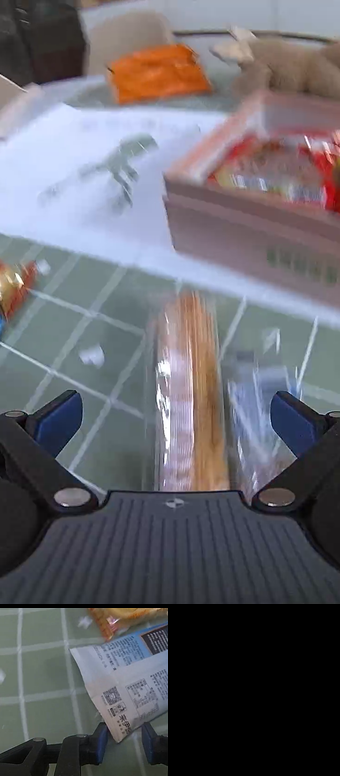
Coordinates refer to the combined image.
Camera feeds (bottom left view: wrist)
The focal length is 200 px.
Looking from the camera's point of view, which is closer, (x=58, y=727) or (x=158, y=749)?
(x=158, y=749)

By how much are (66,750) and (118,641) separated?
133mm

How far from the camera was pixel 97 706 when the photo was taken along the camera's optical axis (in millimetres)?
170

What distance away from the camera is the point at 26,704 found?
0.567 feet

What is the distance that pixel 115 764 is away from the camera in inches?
6.40

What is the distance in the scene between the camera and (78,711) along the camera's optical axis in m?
0.175

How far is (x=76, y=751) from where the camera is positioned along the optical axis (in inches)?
3.42

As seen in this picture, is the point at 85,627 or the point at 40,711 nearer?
the point at 40,711

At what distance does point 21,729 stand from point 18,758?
3.30 inches

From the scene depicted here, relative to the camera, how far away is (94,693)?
0.172m

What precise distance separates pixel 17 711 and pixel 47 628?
0.287ft

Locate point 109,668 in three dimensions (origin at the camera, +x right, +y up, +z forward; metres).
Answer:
(0.023, 0.022, 0.179)

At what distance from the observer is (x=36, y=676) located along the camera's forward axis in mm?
181

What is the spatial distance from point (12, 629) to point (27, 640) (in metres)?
0.022

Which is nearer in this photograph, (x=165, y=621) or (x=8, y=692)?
(x=8, y=692)

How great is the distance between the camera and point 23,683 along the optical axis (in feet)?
0.583

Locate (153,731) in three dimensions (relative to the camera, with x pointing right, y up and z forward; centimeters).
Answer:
(4.3, -2.5, 11.8)
